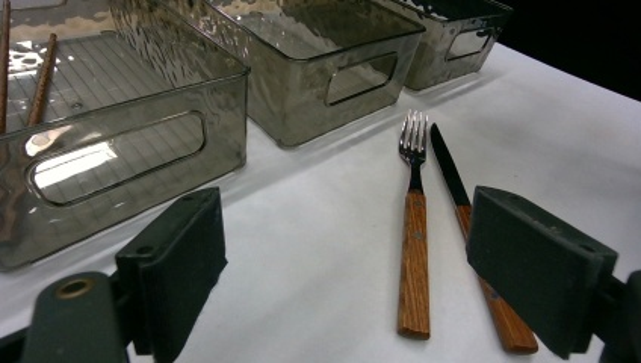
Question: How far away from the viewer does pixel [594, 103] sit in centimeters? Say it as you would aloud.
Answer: forty-two centimetres

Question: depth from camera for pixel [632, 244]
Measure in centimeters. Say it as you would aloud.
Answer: twenty-five centimetres

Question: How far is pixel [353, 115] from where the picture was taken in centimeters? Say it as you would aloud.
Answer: thirty centimetres

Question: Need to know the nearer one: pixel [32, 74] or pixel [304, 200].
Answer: pixel [304, 200]

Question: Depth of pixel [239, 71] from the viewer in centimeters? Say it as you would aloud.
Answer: twenty centimetres

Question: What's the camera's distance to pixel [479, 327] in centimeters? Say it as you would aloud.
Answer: eighteen centimetres

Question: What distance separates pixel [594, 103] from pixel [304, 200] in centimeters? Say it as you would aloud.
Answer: forty-three centimetres

